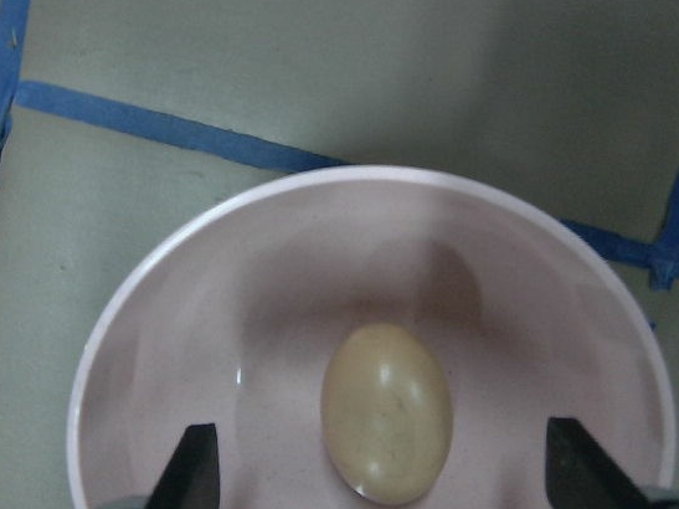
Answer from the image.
The remaining forward travel before the fingers are even with the egg at (386, 414) is 1.5 centimetres.
Lining up the fingers on the egg at (386, 414) means moving them 0.4 centimetres right and 0.1 centimetres up.
